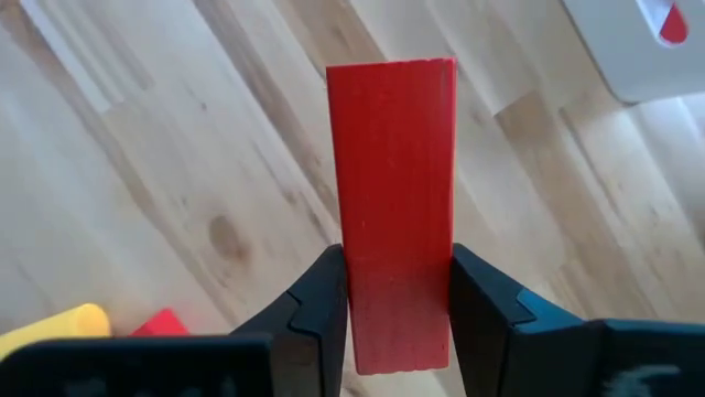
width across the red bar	2.8 centimetres
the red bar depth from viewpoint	8.8 centimetres
